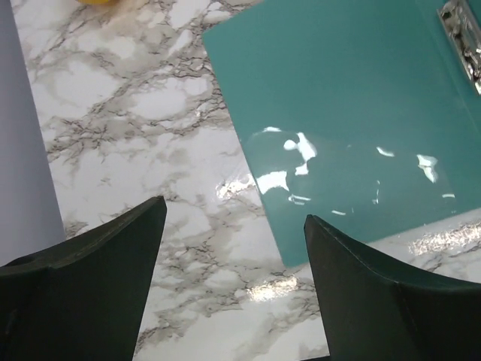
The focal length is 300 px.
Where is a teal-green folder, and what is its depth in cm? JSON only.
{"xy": [353, 101], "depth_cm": 32.7}
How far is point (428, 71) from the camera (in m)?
0.310
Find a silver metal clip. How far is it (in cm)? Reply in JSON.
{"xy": [458, 19], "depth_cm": 30.4}
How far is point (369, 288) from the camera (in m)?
0.073
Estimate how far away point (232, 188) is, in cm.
35.8
